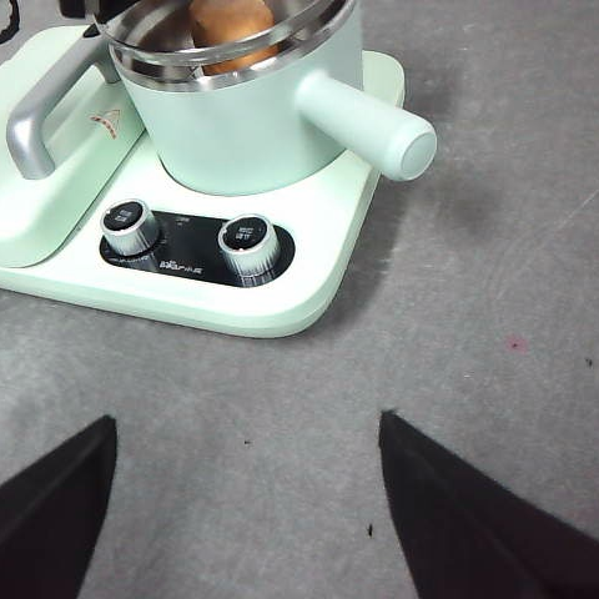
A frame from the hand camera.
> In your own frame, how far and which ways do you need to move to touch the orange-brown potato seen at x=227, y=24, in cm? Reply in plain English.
Reaching the orange-brown potato seen at x=227, y=24 means the fingers travel 1.1 cm left, 10.3 cm up and 27.7 cm forward.
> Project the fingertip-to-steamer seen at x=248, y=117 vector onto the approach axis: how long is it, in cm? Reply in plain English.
Along the gripper's pointing direction, the steamer seen at x=248, y=117 lies ahead of the fingertips by 23.5 cm.
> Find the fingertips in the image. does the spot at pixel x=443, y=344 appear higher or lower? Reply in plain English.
The spot at pixel x=443, y=344 is higher in the image.
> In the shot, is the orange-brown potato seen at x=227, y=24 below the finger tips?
No.
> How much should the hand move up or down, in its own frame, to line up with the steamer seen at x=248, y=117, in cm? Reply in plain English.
The gripper's vertical error to the steamer seen at x=248, y=117, expressed in its own frame, is 5.1 cm up.
